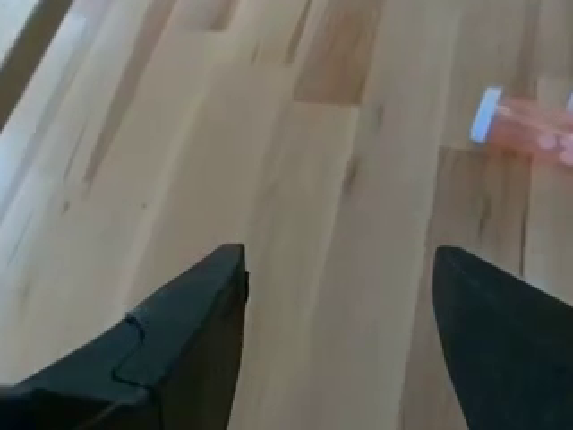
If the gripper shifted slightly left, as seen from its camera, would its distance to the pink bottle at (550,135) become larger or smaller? larger
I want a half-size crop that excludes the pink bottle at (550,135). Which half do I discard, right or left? right
